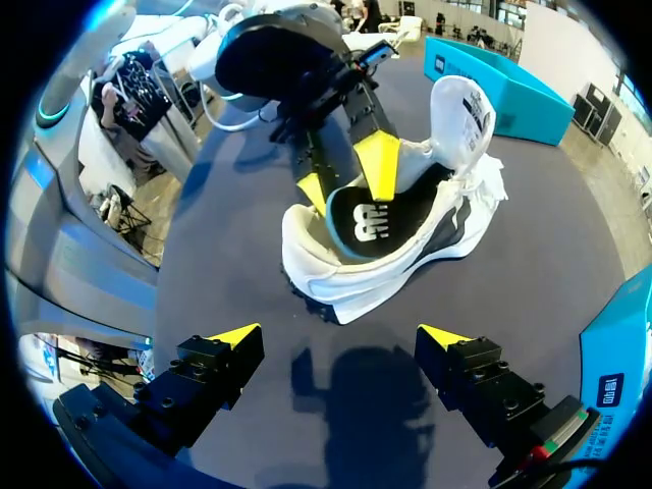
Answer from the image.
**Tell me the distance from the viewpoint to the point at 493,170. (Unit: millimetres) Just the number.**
202

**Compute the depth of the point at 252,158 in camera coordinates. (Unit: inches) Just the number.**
13.5

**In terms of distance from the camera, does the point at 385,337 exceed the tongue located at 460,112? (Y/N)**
Y.

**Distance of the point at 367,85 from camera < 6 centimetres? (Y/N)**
N.

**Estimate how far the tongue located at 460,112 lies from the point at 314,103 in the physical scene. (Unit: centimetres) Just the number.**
11.4

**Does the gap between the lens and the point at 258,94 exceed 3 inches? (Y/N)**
Y.

